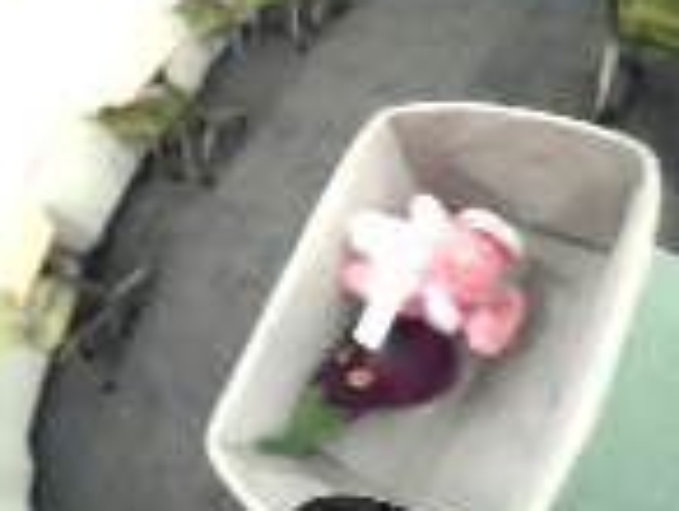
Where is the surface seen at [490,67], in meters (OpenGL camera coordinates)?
(0.664, 0.849, -1.470)

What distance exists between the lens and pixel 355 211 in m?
0.327

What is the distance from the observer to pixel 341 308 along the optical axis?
12.93 inches

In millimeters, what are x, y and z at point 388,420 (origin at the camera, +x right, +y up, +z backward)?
(51, -161, -330)

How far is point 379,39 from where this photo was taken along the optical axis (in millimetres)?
1805

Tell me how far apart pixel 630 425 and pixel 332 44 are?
2.147 metres

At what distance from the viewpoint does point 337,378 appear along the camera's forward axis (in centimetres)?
30.6

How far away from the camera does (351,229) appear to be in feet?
1.046

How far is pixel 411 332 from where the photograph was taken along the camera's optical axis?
311mm

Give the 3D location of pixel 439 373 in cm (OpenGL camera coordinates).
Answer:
(9.1, -10.4, -30.5)

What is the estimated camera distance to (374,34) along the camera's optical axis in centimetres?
184.5

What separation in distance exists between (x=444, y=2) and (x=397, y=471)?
237.1cm

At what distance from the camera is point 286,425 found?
0.304 metres

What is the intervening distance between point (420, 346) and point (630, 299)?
0.560ft

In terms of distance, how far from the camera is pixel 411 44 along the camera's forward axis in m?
1.707

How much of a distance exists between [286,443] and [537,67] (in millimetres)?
1752
